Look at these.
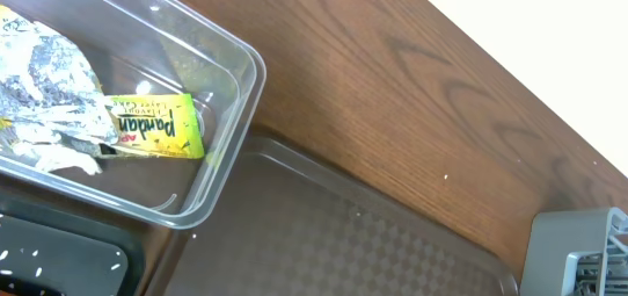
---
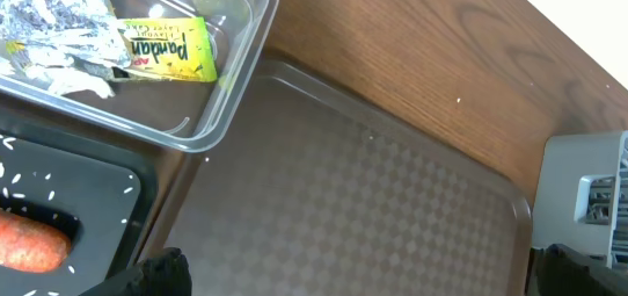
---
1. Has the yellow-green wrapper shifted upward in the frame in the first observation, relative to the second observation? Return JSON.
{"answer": "no"}
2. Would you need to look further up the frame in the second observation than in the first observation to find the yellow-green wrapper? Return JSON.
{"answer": "yes"}
